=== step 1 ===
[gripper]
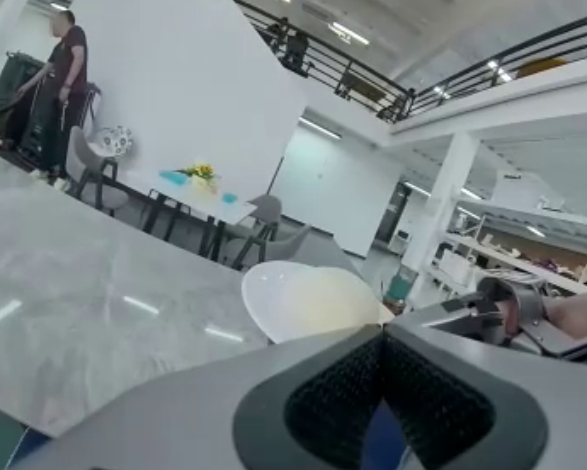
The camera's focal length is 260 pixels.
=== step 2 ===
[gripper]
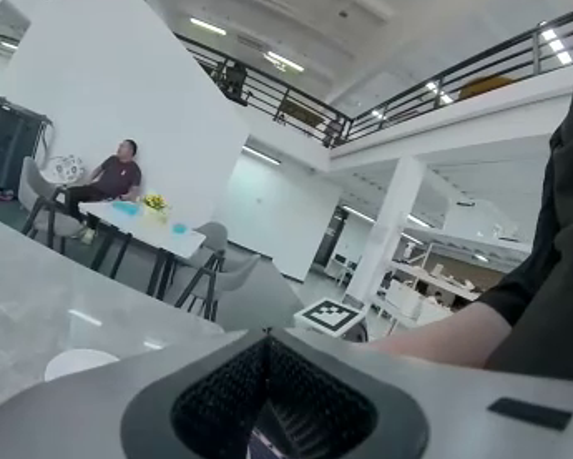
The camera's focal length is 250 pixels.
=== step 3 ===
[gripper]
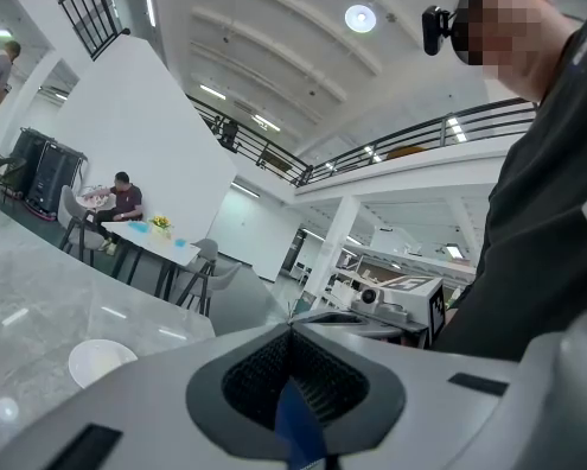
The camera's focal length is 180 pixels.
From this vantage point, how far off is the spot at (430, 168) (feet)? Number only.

5.6

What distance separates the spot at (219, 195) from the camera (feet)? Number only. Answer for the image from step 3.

9.4

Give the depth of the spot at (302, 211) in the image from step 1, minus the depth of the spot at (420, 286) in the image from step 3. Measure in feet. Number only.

18.0

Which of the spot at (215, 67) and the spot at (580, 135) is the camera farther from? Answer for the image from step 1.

spot at (215, 67)

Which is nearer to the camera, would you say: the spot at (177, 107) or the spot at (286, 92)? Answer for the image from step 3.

spot at (177, 107)

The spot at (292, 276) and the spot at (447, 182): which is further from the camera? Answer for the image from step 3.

spot at (292, 276)

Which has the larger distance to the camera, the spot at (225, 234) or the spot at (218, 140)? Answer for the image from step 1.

spot at (218, 140)

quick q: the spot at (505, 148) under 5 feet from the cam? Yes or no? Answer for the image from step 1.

no

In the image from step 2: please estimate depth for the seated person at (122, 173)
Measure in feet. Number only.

8.3

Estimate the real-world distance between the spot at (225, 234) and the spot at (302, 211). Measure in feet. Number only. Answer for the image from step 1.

12.3

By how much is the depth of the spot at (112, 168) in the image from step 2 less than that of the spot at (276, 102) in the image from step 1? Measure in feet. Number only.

1.7

